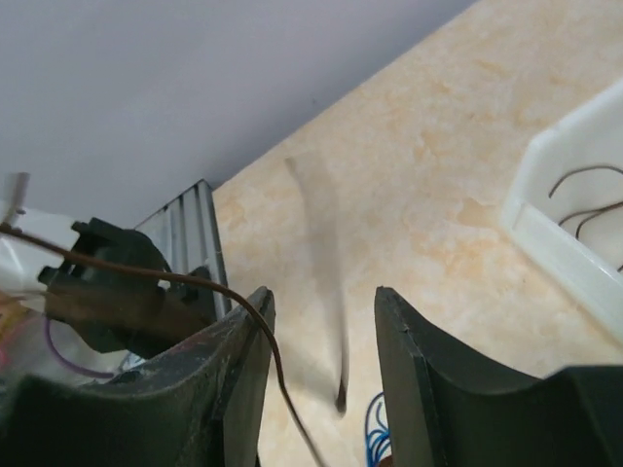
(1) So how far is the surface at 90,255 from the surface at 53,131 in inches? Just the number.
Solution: 12.9
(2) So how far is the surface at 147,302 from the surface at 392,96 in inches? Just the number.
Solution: 14.8
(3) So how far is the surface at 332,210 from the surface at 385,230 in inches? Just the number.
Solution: 3.1
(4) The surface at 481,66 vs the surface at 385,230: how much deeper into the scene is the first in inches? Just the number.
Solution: 3.1
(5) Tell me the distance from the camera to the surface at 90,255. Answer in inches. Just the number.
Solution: 13.7
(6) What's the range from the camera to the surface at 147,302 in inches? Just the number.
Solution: 14.3
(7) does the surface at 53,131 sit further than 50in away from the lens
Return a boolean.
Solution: False
